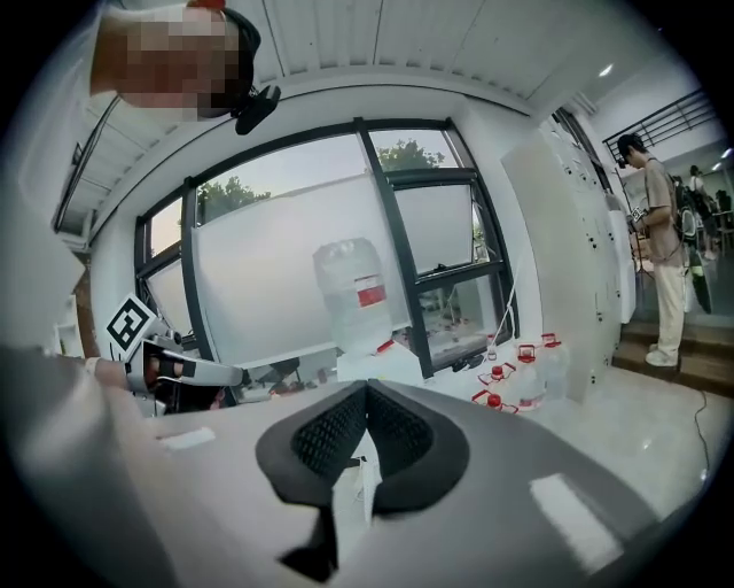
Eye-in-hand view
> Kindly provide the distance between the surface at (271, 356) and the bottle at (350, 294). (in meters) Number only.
0.978
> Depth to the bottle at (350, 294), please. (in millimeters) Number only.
585
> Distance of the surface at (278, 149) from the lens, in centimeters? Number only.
116.6
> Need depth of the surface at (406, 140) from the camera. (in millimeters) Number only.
1296
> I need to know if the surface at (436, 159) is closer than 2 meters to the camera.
yes
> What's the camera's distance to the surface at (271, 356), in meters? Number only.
1.159
